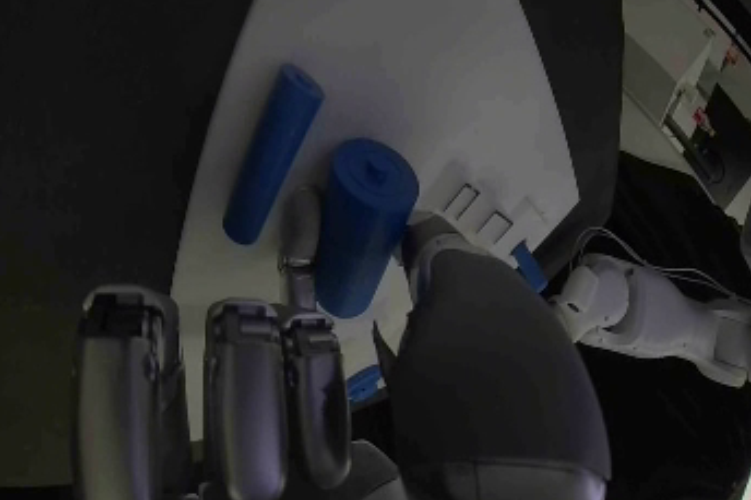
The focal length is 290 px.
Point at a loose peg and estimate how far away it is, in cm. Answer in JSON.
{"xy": [269, 153], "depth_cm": 7.9}
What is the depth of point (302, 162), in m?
0.107
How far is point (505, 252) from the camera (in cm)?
26.5
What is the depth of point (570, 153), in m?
0.207
